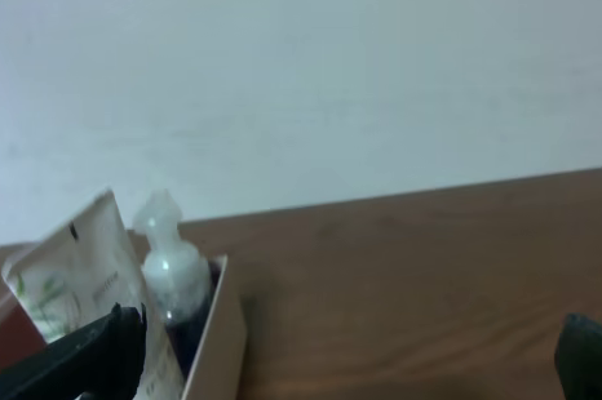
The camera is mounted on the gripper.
Still short of the bottle at <176, 266> after the jaws advance 8 cm straight ahead?
1: Yes
2: No
1: Yes
Left or right: where is the bottle at <176, 266> relative to the jaws?
1: right
2: left
2: left
